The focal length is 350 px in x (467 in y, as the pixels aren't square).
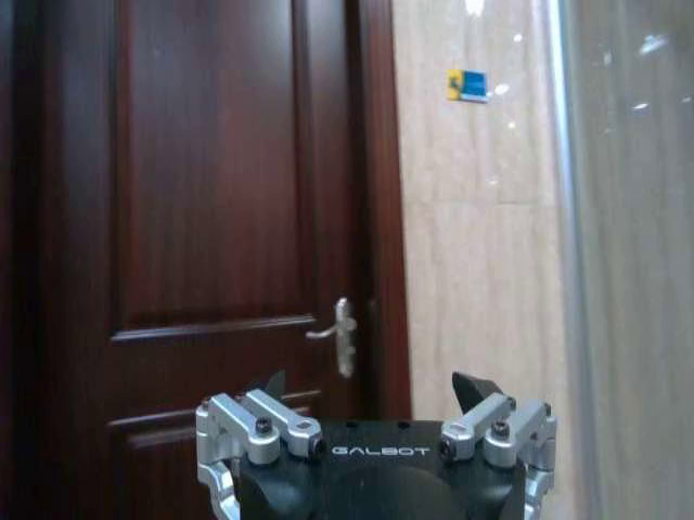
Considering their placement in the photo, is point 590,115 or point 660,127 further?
point 660,127

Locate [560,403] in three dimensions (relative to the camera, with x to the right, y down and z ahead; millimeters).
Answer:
(554, 285, 933)

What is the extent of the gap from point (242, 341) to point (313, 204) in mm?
298

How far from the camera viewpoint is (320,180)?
0.880 m

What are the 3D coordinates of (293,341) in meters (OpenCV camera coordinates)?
(-0.140, 0.143, 0.836)

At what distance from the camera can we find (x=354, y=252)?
887 mm

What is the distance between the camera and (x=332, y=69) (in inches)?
35.71

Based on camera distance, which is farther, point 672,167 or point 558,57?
point 672,167

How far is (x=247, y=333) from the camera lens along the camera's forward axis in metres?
0.807

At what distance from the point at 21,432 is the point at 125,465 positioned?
0.577ft

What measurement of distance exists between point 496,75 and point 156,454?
107.8 cm

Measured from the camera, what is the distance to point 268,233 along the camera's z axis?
0.837 m

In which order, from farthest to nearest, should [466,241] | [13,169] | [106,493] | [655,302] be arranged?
[655,302], [466,241], [106,493], [13,169]

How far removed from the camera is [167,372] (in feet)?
2.466

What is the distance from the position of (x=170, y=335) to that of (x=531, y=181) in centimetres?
95.3

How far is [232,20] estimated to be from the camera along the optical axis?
842 millimetres

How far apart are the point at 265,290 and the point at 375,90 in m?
0.438

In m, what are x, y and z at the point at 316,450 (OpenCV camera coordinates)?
(-0.013, 0.050, 0.123)

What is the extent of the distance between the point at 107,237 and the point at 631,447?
138.1 centimetres

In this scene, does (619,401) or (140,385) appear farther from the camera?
(619,401)

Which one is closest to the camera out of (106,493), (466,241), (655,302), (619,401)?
(106,493)

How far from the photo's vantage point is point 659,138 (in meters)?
1.148

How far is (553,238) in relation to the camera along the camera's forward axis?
97.5 cm
